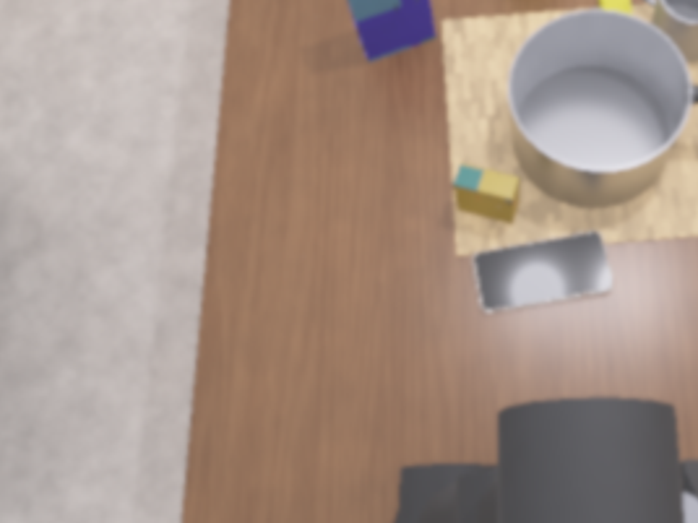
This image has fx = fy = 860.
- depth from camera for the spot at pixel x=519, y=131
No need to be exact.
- about 908 millimetres
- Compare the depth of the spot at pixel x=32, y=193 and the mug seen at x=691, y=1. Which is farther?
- the spot at pixel x=32, y=193
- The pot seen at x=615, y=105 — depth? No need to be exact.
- about 1004 millimetres
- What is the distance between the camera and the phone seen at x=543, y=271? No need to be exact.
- about 953 millimetres
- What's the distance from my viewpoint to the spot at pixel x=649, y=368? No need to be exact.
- about 907 millimetres
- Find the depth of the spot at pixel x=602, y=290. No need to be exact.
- about 933 millimetres
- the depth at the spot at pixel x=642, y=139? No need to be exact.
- about 985 millimetres
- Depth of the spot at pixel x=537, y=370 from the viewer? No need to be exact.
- about 930 millimetres
